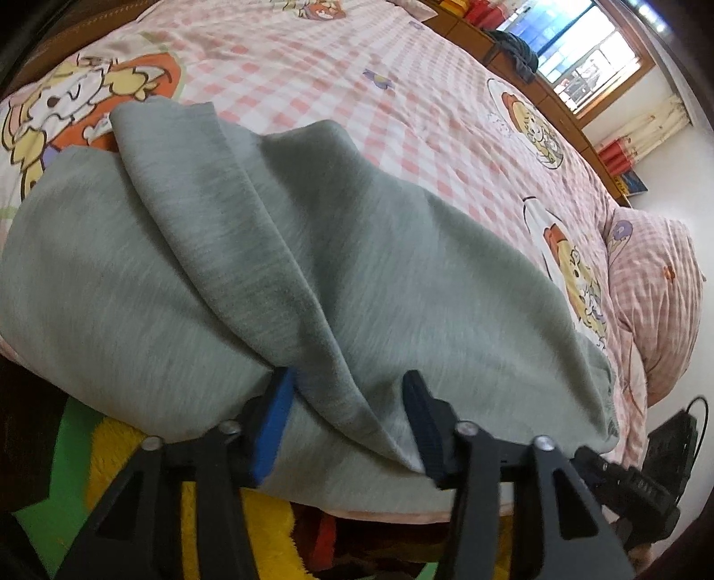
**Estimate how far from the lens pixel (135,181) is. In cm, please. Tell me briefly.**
The distance between the lens and pixel (135,181) is 9.5 cm.

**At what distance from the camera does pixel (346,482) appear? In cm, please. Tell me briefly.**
Seen from the camera, pixel (346,482) lies at a depth of 11.4 cm.

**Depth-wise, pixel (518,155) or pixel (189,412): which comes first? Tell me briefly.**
Weighing pixel (518,155) against pixel (189,412) for camera distance, the nearer is pixel (189,412).

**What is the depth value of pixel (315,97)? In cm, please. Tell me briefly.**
The camera sees pixel (315,97) at a depth of 20.5 cm.

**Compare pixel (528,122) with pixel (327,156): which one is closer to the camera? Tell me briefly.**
Of the two, pixel (528,122) and pixel (327,156), the one nearest the camera is pixel (327,156).

